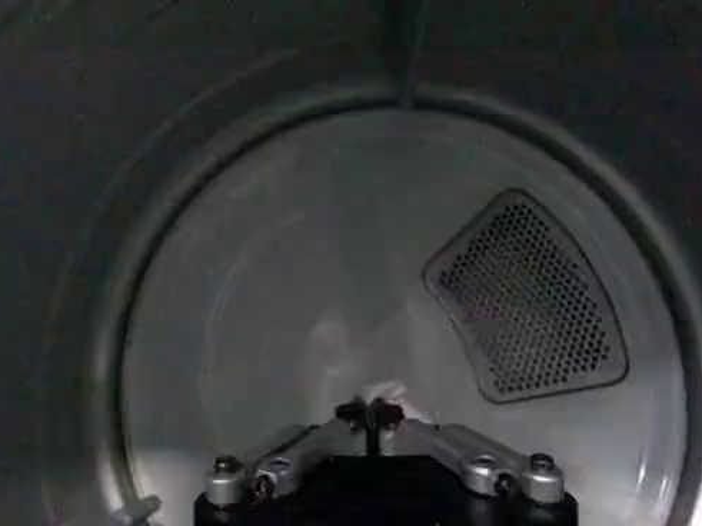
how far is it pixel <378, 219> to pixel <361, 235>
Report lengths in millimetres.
Around 29 mm.
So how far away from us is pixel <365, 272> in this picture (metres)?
Estimated at 0.592 m.
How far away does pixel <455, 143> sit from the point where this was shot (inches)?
I'd say 22.2 in.
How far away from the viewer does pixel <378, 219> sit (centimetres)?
58.9 cm.
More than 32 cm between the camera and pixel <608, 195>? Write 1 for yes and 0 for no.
1
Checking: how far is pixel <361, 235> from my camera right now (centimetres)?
Its depth is about 59.0 cm.
